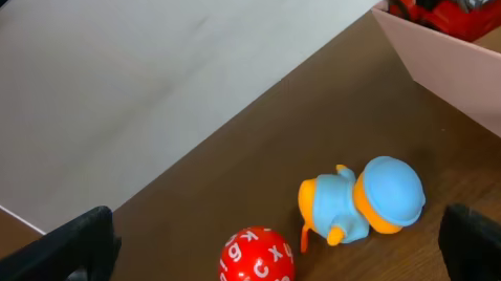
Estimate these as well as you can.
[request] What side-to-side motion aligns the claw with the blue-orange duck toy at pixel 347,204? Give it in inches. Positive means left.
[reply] -2
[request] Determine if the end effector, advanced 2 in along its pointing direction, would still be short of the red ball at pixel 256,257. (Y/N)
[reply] Y
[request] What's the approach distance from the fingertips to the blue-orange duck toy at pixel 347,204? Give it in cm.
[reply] 14
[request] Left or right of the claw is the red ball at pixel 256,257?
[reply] left
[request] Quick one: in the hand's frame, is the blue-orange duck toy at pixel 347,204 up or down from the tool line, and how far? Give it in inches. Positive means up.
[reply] -5
